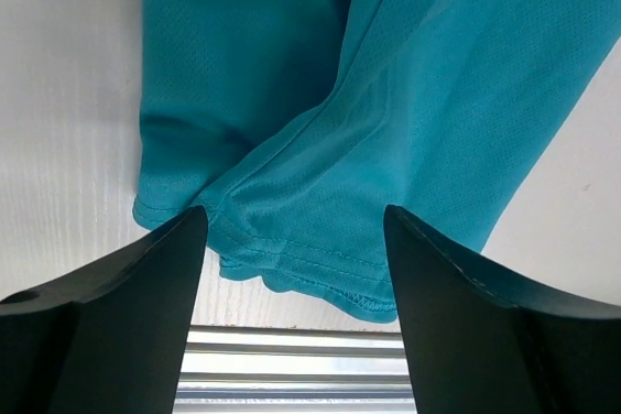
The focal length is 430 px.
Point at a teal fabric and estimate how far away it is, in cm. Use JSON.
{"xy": [353, 57], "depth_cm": 15.7}
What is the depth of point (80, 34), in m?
0.159
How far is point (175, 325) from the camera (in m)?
0.115
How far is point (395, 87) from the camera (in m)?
0.167
